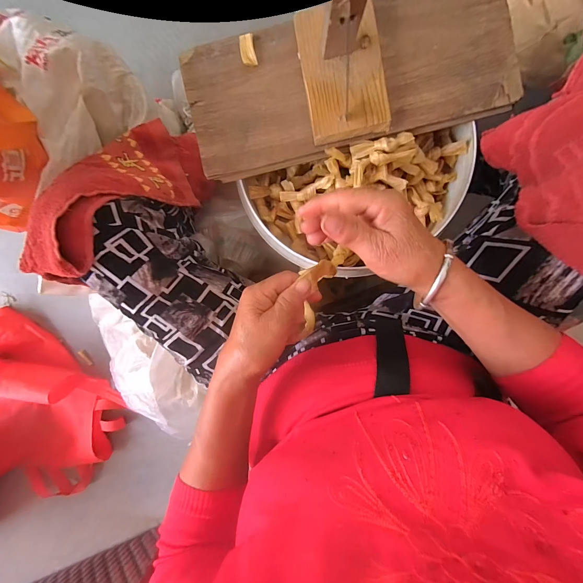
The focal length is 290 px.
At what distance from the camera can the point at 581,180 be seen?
0.263 metres

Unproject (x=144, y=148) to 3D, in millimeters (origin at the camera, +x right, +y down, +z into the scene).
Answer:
(-220, -215, 438)

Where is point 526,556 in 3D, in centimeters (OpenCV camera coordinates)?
(12.6, 14.2, 15.6)

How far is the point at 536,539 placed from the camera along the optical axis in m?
0.163

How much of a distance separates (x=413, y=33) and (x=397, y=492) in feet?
1.544

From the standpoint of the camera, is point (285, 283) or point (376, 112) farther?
point (376, 112)

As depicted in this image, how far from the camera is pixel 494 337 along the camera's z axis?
25.7 cm

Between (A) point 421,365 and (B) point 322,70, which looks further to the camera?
(B) point 322,70

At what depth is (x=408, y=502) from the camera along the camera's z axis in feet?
0.619

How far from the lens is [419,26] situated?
345 millimetres

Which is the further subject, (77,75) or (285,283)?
(77,75)

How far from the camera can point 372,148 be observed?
1.145 feet

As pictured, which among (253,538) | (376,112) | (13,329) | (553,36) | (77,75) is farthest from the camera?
(13,329)

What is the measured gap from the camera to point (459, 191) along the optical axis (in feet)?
1.239

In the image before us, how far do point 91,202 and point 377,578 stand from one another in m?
0.402

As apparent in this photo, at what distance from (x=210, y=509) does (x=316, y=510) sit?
13.6 centimetres

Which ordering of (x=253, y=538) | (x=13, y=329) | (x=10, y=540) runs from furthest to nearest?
(x=10, y=540)
(x=13, y=329)
(x=253, y=538)

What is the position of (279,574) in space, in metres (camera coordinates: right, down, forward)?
(-0.007, 0.173, 0.178)

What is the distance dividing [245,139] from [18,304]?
0.763 m

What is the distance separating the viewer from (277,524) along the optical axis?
19.8cm

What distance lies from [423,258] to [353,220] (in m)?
0.063

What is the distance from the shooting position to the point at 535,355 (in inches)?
9.76

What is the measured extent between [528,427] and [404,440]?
0.091 metres
